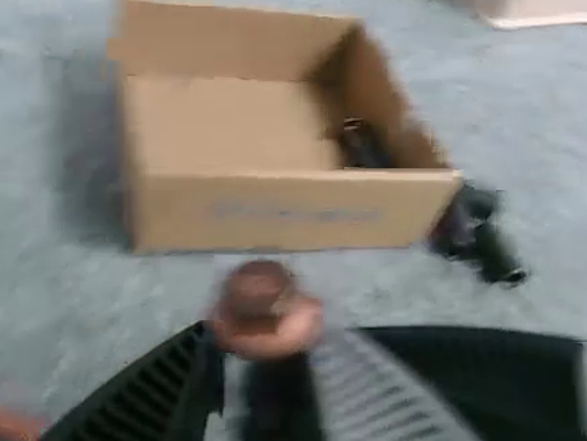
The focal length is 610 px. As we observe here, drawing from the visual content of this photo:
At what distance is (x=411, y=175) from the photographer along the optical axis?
0.29m

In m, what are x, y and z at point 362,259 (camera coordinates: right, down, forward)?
(0.036, 0.021, 0.321)

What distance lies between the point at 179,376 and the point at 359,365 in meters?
0.03

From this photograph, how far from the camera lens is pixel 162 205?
26.3 centimetres

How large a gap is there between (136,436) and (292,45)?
33.1cm

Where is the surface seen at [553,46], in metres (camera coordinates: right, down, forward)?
(0.221, -0.147, 0.540)

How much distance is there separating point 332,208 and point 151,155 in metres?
0.11

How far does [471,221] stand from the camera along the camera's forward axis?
34.4 cm

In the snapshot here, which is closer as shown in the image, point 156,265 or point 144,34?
point 156,265

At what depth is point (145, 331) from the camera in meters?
0.26

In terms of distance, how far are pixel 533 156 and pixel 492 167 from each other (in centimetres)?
3.8

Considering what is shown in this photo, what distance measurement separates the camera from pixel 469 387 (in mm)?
125

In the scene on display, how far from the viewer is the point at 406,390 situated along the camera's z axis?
10.1 centimetres

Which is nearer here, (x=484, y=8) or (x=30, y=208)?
(x=30, y=208)

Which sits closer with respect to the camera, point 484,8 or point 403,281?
point 403,281

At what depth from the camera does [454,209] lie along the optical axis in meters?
0.34

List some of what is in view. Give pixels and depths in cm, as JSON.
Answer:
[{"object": "bolt", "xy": [260, 304], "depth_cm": 10.8}]

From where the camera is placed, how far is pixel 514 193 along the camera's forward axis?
1.278 feet
